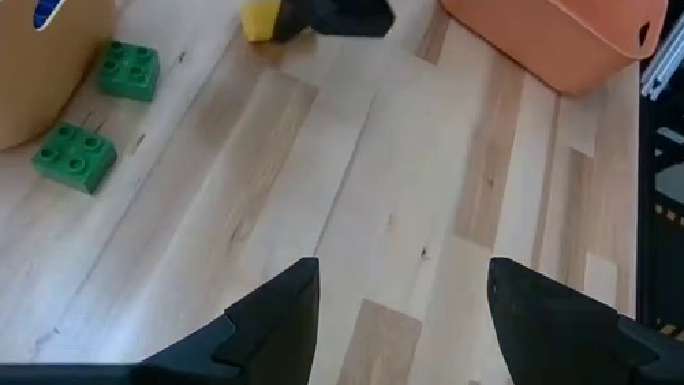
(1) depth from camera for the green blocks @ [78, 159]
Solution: 27.0 cm
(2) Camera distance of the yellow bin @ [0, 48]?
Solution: 21.1 cm
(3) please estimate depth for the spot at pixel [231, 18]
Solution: 36.4 cm
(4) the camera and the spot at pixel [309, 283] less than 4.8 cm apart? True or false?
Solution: false
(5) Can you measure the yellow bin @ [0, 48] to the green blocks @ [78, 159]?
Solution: 7.5 cm
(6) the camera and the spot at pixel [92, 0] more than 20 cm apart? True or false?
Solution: true
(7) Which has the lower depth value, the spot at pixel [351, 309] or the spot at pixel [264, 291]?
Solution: the spot at pixel [264, 291]
